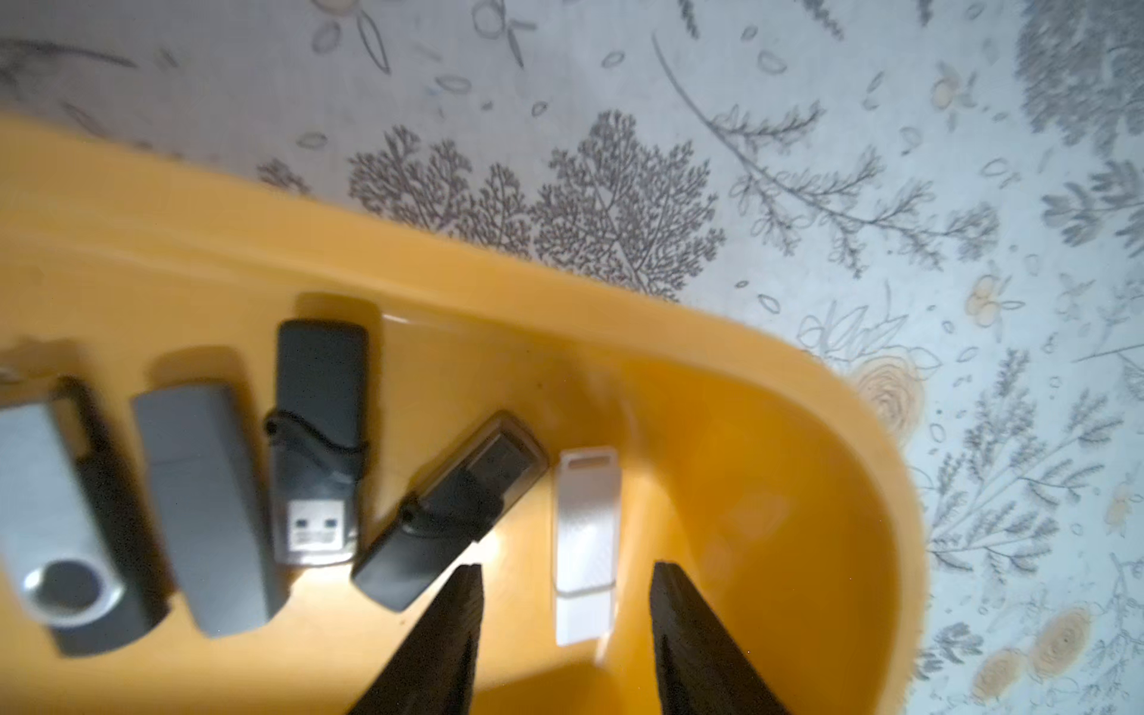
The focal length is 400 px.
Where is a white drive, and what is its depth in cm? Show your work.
Position in the image: (584, 538)
Edge pixels: (583, 641), (590, 449)
Size in pixels = √((590 - 583)² + (641 - 449)²) = 192 px
Actual size ≈ 5.5 cm
Distance from the camera = focal length × actual size / size in pixels = 400 × 5.5 / 192 = 11.5 cm
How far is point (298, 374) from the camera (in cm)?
8.6
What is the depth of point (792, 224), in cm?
11.6
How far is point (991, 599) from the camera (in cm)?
17.5
